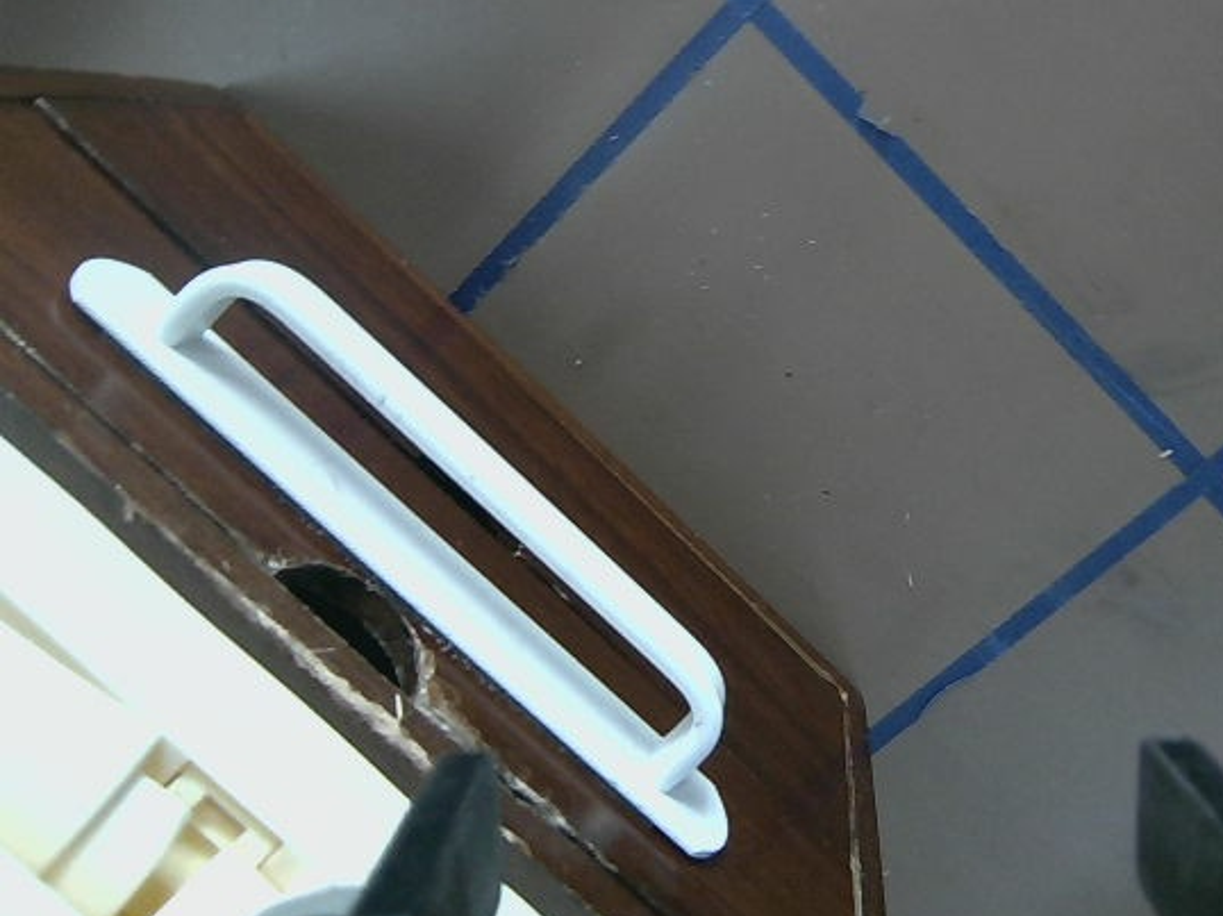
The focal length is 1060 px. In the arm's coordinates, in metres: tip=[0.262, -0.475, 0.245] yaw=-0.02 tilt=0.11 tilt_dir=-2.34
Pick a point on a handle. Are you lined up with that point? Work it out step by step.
Handle: pixel (164, 326)
Going straight down, the gripper lands at: (817, 414)
Offset right in the image ≈ -0.150 m
Offset up in the image ≈ 0.057 m
Image right, in the arm's axes = (cos(yaw), sin(yaw)) = (cos(-0.02), sin(-0.02)) = (1.000, -0.020)
Image up, in the arm's axes = (-sin(yaw), cos(yaw)) = (0.020, 1.000)
Move = offset right × image right + offset up × image up = -0.150 × (1.000, -0.020) + 0.057 × (0.020, 1.000) = (-0.149, 0.060) m
New position = tip + move = (0.262, -0.475) + (-0.149, 0.060) = (0.113, -0.415) m
Length of the move = √((-0.149)² + 0.060²) = 0.161 m
Lined up (within 0.02 m)? 0.161 ≥ 0.02, so no
